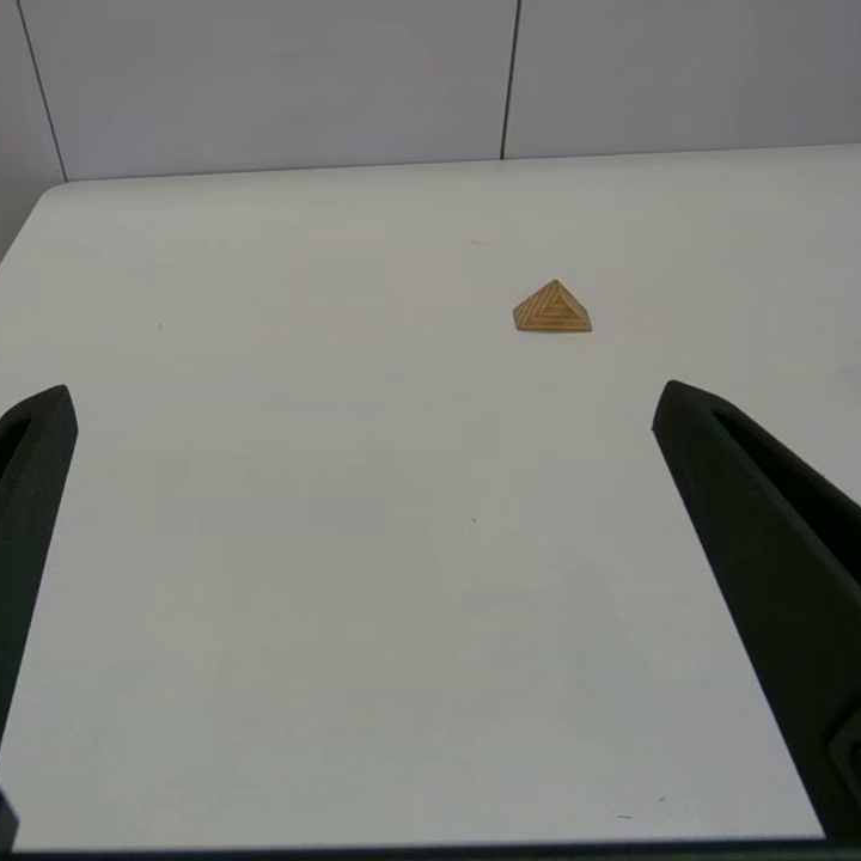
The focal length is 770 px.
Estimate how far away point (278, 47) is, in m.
0.629
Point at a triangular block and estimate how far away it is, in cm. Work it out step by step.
Position in the image: (554, 310)
Endpoints: (518, 305), (581, 305)
Apparent size = 581 − 518 = 63 px
True size ≈ 4.0 cm
Distance = focal length × true size / apparent size = 770 × 4.0 / 63 = 48.9 cm
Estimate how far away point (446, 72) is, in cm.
64.4
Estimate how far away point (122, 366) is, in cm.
48.4
